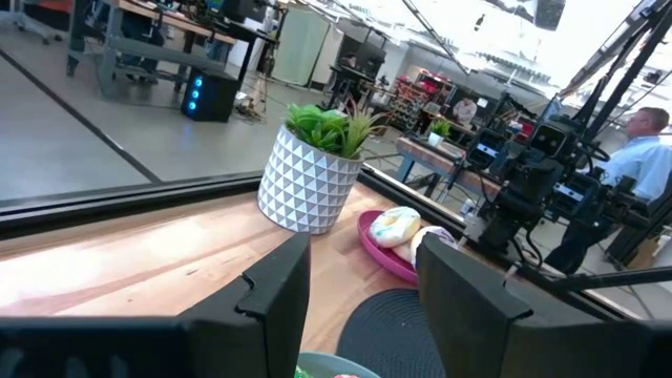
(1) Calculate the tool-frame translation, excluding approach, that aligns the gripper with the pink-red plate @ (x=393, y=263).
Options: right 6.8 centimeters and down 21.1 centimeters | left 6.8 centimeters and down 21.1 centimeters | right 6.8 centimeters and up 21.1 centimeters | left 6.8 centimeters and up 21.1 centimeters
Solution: right 6.8 centimeters and down 21.1 centimeters
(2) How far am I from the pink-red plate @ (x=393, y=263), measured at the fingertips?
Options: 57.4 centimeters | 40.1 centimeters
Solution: 40.1 centimeters
